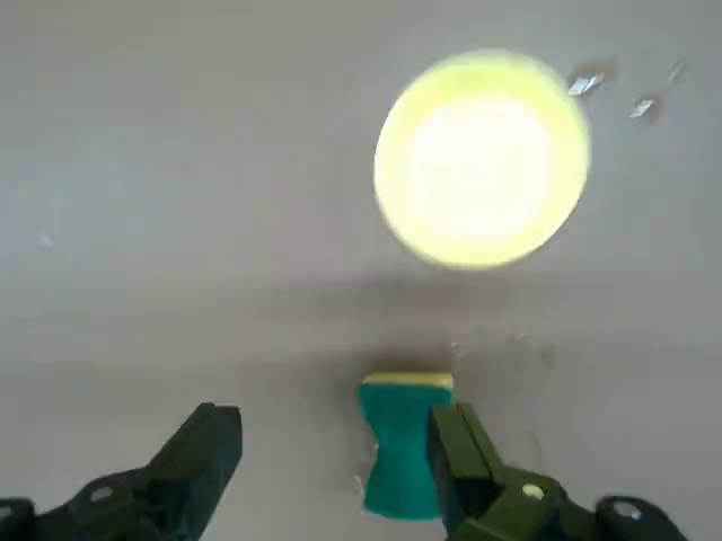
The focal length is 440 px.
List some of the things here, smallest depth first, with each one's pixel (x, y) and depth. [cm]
- yellow round plate: [484, 157], 27.9 cm
- green sponge: [396, 407], 29.3 cm

